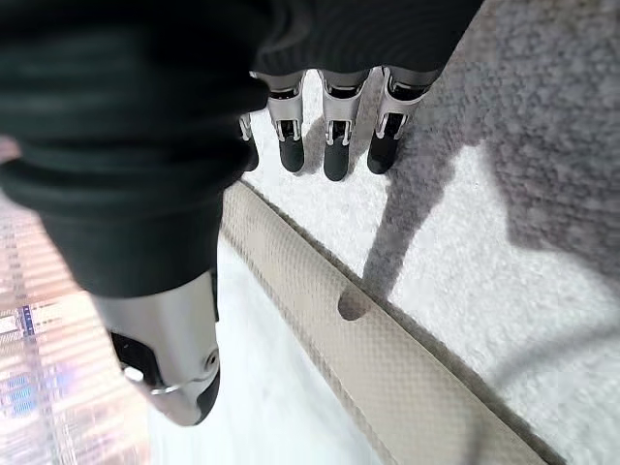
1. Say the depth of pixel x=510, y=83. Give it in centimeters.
10.3 centimeters
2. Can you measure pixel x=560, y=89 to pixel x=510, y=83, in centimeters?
1.5 centimeters
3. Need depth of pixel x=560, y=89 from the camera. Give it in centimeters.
9.3 centimeters
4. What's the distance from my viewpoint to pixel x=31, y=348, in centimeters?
75.0 centimeters
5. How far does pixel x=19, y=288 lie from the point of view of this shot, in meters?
0.778 meters
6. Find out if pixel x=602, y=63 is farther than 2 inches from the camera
yes
